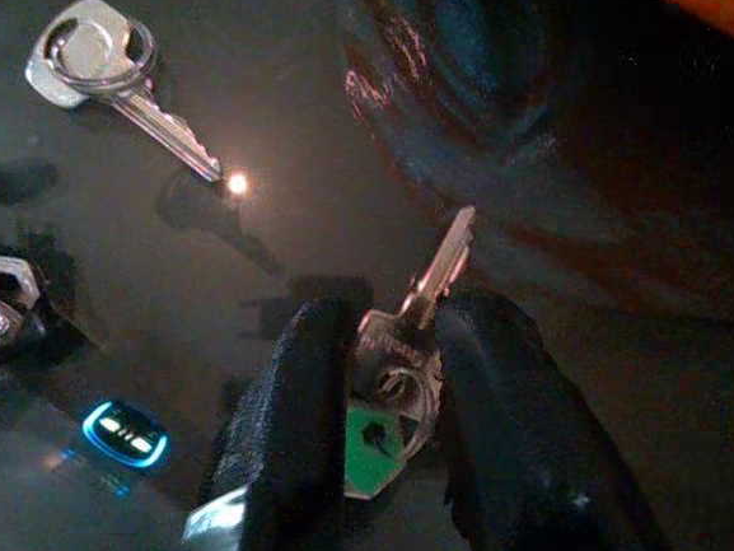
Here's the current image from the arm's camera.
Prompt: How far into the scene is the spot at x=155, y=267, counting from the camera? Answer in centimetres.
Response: 13.6 cm

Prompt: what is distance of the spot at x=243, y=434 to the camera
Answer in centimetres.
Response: 6.7 cm

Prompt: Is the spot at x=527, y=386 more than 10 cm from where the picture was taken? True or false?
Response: false

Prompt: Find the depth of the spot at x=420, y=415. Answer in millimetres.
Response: 112 mm

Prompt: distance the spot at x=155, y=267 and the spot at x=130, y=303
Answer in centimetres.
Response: 1.2 cm

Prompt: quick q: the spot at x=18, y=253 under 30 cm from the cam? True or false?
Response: true

